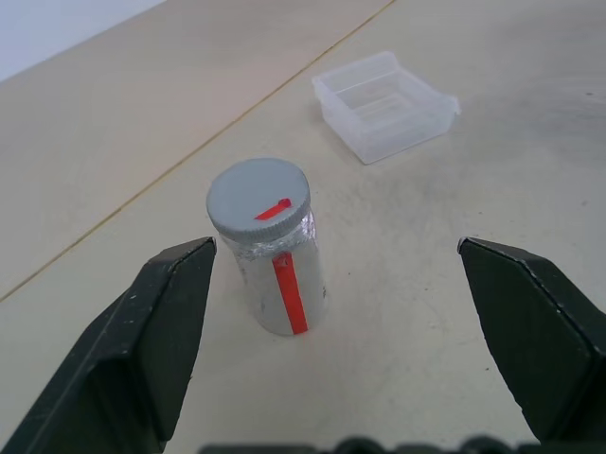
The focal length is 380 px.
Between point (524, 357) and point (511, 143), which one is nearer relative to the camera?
point (524, 357)

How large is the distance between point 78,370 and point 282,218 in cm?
10.6

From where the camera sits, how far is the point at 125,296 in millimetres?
68

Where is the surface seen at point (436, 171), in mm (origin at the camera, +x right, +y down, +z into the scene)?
(108, -47, 303)

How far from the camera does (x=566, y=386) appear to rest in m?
0.063

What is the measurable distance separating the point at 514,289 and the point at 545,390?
20mm

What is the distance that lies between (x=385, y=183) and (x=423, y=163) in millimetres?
40

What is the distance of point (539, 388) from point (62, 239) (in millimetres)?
345

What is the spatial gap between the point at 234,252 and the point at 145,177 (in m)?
0.213

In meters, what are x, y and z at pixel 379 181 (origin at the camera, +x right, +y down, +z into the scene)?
(0.061, -0.039, 0.304)

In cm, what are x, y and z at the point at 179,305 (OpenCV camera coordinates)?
(-2.5, 1.6, 7.5)

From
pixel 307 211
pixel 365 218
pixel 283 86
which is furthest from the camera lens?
pixel 283 86

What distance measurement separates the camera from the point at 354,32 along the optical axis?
480 millimetres

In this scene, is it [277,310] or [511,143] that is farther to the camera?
[511,143]

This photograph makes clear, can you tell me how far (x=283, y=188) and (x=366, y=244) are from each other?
115mm

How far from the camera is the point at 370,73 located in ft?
1.194

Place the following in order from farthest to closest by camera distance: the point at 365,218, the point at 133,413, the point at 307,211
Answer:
the point at 365,218 > the point at 307,211 > the point at 133,413

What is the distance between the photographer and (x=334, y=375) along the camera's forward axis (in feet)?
0.692

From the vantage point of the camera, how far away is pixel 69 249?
0.301 m

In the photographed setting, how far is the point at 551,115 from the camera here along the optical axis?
328mm

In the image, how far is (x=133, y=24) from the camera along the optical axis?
62.8cm

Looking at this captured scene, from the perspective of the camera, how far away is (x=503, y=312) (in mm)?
83

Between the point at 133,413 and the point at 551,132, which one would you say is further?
the point at 551,132
